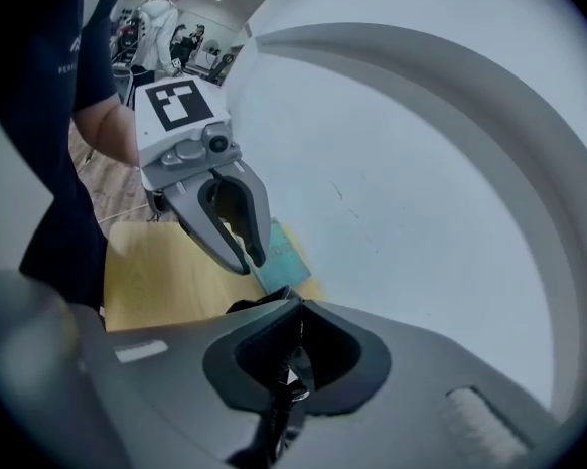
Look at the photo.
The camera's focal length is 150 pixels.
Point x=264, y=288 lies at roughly 0.42 m from the camera.
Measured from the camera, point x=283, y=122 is 0.71 m away.
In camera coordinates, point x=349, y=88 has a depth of 0.40 m.
